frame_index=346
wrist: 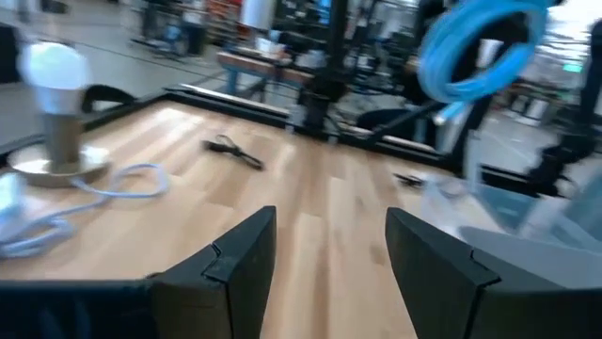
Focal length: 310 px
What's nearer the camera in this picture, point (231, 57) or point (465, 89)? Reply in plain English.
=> That's point (465, 89).
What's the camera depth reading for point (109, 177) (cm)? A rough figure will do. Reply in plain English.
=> Maybe 41 centimeters.
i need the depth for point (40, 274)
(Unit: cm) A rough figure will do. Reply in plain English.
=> The depth is 26 centimeters.
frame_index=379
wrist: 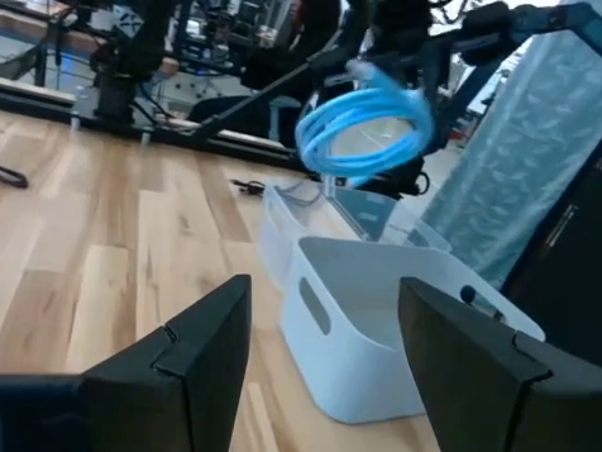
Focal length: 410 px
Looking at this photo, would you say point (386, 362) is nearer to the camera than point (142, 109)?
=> yep
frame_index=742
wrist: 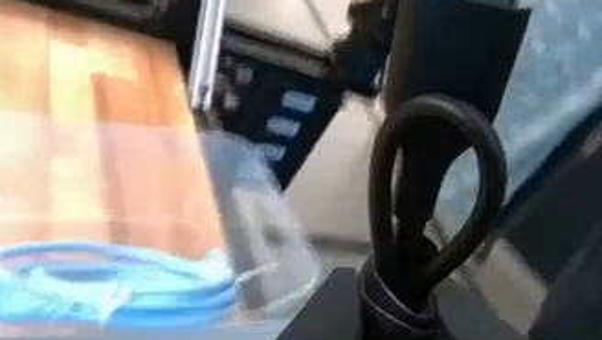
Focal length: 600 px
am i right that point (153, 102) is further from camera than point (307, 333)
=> yep
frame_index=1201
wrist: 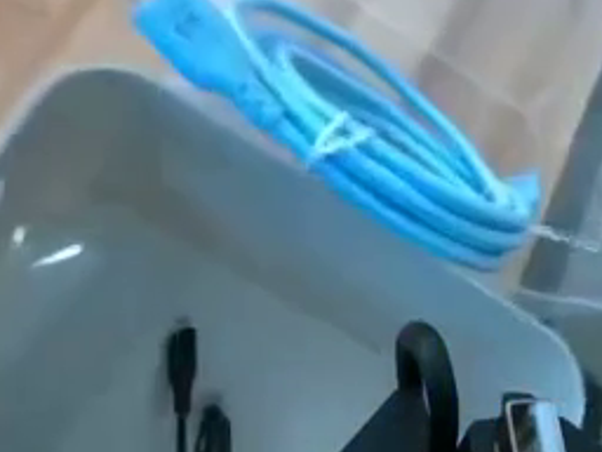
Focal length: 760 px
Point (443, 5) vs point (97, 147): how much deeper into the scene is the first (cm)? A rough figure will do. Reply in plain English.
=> 14 centimeters, approximately.
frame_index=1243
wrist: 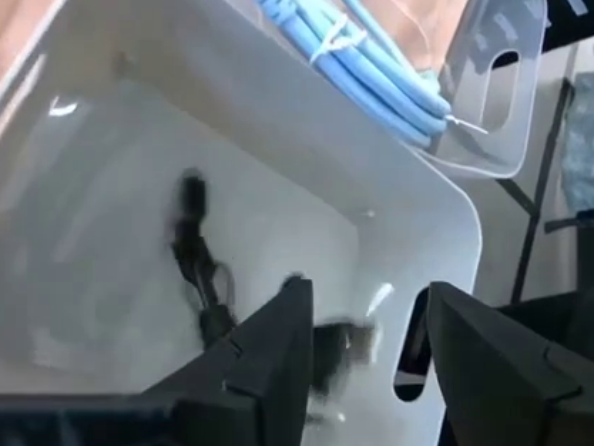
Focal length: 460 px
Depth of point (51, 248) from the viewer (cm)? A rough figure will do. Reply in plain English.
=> 19 centimeters.
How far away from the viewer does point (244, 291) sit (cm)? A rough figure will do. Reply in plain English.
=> Somewhere near 23 centimeters.
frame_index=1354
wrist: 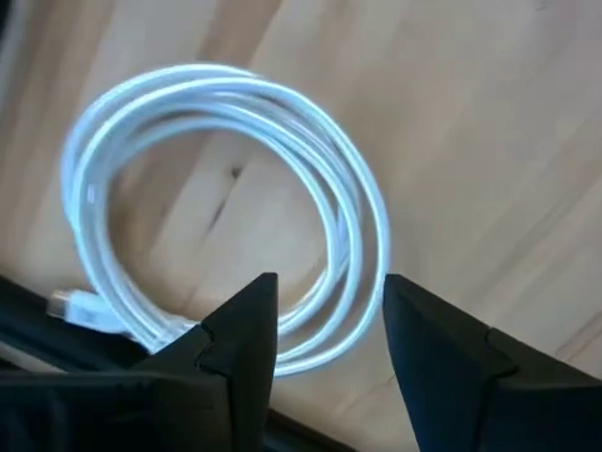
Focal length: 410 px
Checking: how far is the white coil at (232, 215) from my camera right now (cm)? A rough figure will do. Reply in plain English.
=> Somewhere near 20 centimeters.
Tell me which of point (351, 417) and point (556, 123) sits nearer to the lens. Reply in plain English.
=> Point (556, 123) is closer.
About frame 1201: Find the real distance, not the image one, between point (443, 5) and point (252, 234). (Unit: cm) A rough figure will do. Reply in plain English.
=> About 19 centimeters apart.
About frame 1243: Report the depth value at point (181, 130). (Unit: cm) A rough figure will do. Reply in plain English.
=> Roughly 22 centimeters from the viewpoint.
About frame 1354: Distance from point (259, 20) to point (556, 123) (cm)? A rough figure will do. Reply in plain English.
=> Around 14 centimeters, point to point.
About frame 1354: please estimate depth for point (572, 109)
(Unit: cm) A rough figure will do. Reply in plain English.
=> Maybe 17 centimeters.
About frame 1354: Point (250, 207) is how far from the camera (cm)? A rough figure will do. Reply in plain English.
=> 20 centimeters.
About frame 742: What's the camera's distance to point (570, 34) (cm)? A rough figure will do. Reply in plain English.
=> 252 centimeters, roughly.
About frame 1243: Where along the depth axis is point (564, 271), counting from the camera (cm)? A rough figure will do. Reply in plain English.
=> Maybe 242 centimeters.
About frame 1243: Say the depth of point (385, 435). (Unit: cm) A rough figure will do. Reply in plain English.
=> Maybe 21 centimeters.
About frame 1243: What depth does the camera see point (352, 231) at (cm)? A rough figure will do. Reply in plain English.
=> It's roughly 27 centimeters from the lens.
